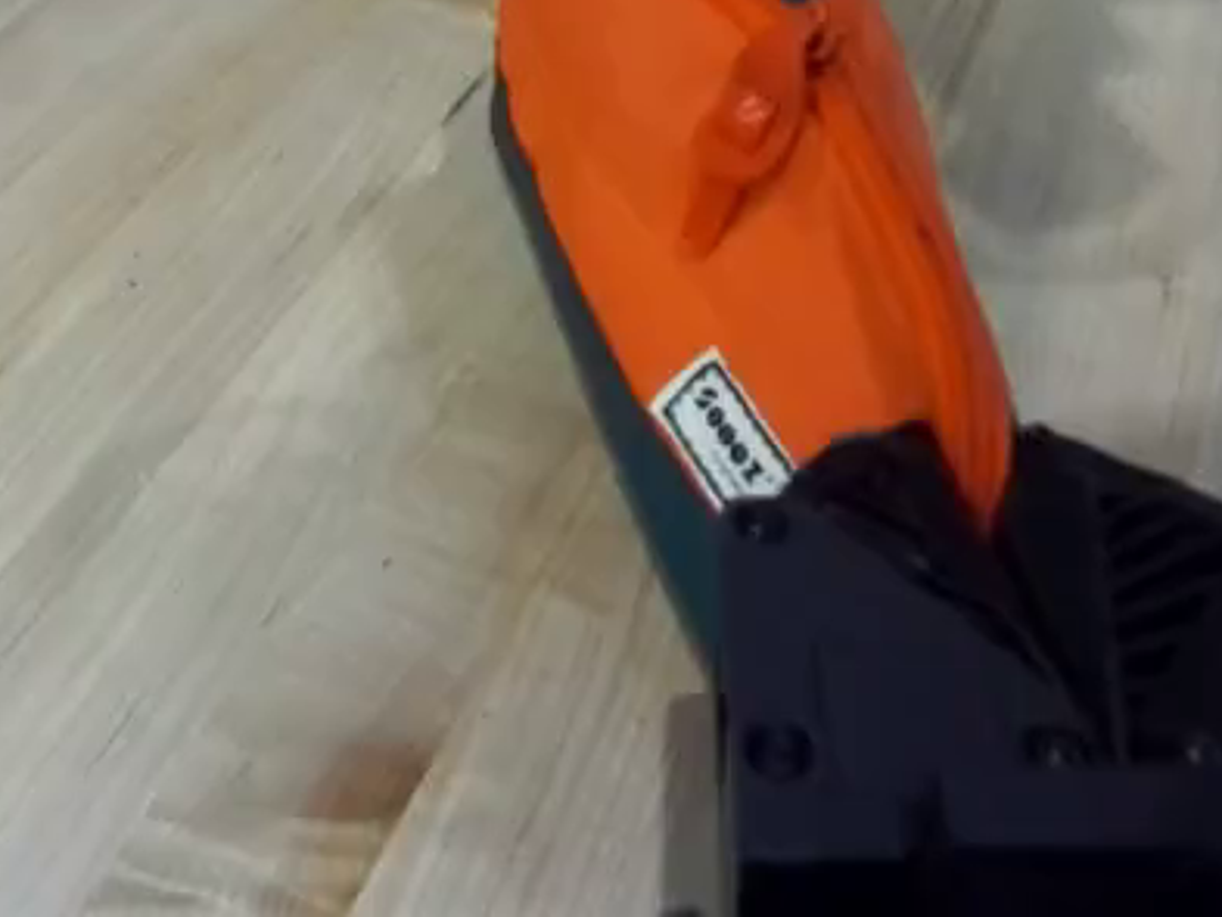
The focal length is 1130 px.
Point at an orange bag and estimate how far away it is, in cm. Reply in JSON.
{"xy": [701, 66], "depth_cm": 21.1}
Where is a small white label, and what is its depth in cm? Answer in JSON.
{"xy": [738, 461], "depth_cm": 20.8}
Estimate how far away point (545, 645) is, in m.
0.244
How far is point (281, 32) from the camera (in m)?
0.349
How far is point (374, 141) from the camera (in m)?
0.326
